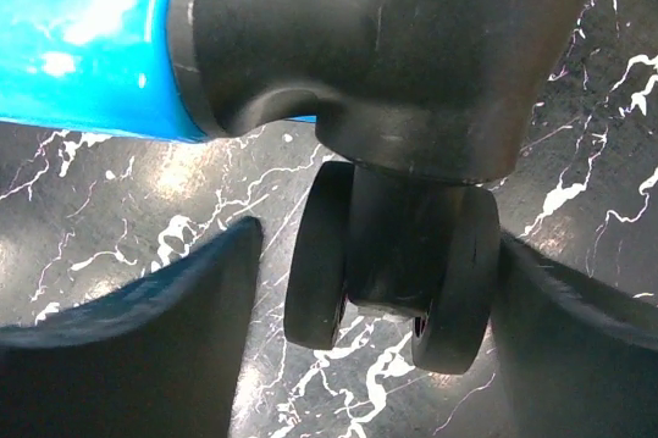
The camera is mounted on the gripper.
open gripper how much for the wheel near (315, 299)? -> About 0.5in
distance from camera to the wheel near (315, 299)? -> About 4.5in
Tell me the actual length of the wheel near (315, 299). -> About 1.9in
